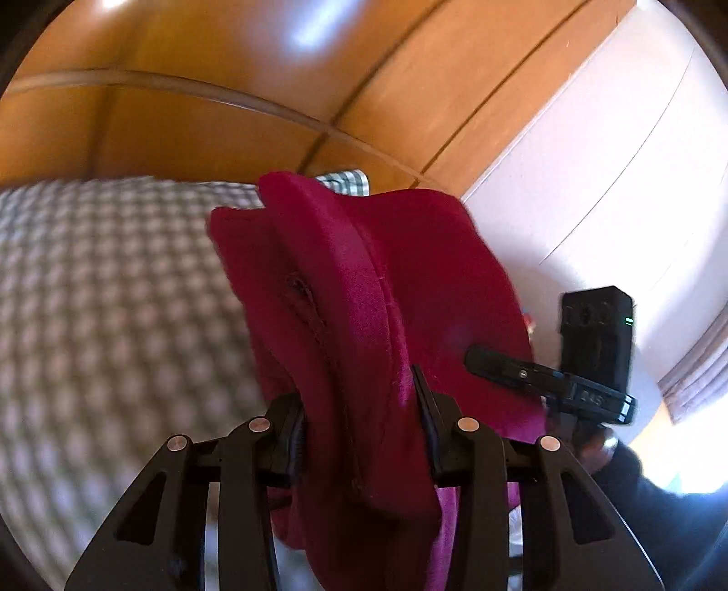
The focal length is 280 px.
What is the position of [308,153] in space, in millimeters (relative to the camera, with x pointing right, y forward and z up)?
(-100, 469, 279)

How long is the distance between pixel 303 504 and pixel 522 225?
1.140m

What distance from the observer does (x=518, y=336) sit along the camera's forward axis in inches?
7.20

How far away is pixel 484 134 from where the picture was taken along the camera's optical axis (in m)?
0.703

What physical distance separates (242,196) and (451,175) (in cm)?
72.0

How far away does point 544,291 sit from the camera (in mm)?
971

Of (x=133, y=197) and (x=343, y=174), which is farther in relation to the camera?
(x=343, y=174)

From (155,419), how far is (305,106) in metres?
0.470

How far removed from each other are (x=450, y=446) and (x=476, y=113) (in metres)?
0.827

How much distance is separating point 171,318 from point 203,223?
0.416ft

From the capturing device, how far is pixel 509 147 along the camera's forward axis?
82.1cm

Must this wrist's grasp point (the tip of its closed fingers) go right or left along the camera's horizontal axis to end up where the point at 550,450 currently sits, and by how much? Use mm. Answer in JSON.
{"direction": "right", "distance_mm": 56}

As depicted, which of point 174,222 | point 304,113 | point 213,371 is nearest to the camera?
point 213,371

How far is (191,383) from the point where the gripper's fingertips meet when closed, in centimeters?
11.7

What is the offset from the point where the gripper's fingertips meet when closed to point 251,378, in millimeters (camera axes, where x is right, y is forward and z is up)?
(-79, 56, -21)

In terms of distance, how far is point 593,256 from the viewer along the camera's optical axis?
0.803 metres

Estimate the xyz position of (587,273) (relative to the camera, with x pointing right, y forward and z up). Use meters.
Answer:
(0.892, 0.837, 0.111)

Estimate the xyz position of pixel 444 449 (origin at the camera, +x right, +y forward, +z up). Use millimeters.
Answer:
(25, 73, -44)

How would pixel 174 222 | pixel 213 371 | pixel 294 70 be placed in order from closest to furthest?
1. pixel 213 371
2. pixel 174 222
3. pixel 294 70

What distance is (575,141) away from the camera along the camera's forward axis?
0.664m

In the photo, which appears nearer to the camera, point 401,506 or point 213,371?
point 401,506

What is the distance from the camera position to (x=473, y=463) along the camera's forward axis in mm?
60

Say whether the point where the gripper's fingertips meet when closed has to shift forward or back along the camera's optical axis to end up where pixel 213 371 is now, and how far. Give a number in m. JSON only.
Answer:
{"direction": "forward", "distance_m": 0.041}

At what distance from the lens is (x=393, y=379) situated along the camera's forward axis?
9.5cm

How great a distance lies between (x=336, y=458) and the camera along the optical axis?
0.089 meters

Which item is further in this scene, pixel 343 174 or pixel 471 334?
pixel 343 174

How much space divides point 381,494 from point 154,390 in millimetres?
149
